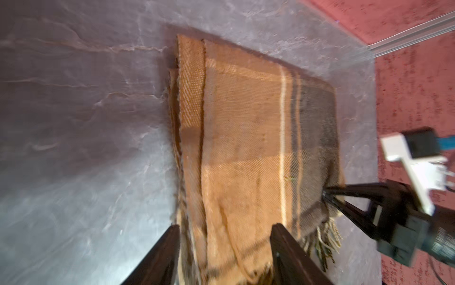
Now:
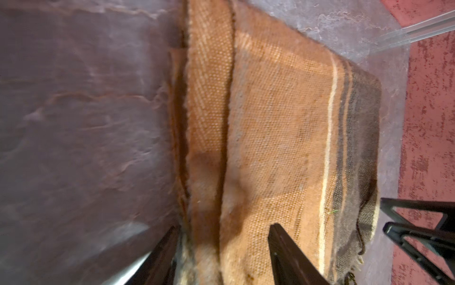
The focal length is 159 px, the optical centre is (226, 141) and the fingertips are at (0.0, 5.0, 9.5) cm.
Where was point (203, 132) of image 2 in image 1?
[189, 115]
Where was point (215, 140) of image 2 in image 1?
[196, 120]
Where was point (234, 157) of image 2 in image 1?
[208, 131]
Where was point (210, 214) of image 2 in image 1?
[194, 164]
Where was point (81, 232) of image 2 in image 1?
[118, 171]
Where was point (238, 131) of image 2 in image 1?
[211, 115]
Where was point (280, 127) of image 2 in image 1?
[241, 114]
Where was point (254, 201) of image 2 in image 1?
[225, 162]
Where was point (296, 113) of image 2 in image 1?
[253, 106]
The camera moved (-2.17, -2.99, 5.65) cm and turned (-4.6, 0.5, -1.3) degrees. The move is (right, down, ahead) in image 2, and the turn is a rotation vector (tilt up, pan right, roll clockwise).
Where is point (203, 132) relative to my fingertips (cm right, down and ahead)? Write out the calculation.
Match in image 1: (189, 115)
Lens distortion: small
Corrected for the turn = (189, 115) rotated by (4.6, -0.5, 1.3) degrees = (188, 101)
Parallax in y = 101 - 132 = -31 px
Pixels from centre = 101 - 141 = -40 px
Depth = (focal length · move down - pixels from centre · move ahead) / parallax = (159 · (-2.99) - (-40) · 5.65) / (-31) = (-475.41 - (-226)) / (-31) = -249.41 / (-31) = 8.0 cm
Right of the camera = (x - centre x) · depth / focal length = (203 - 226) · 8.0 / 159 = -1.2 cm
Down from the camera = (y - centre y) · depth / focal length = (132 - 141) · 8.0 / 159 = -0.5 cm
Offset = (right, down, depth) - fingertips = (-1.2, -0.5, 8.0) - (0.0, 5.0, 9.5) = (-1.2, -5.5, -1.5) cm
Is that point where the fingertips would close? no
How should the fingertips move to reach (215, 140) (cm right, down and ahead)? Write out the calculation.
Match in image 1: (196, 120)
Lens distortion: small
Corrected for the turn = (196, 120) rotated by (4.6, -0.5, 1.3) degrees = (195, 106)
Parallax in y = 106 - 140 = -34 px
Pixels from centre = 106 - 141 = -35 px
Depth = (focal length · move down - pixels from centre · move ahead) / parallax = (159 · (-2.99) - (-35) · 5.65) / (-34) = (-475.41 - (-197.75)) / (-34) = -277.66 / (-34) = 8.2 cm
Right of the camera = (x - centre x) · depth / focal length = (215 - 226) · 8.2 / 159 = -0.6 cm
Down from the camera = (y - centre y) · depth / focal length = (140 - 141) · 8.2 / 159 = -0.1 cm
Offset = (right, down, depth) - fingertips = (-0.6, -0.1, 8.2) - (0.0, 5.0, 9.5) = (-0.6, -5.1, -1.3) cm
Is that point where the fingertips would close? no
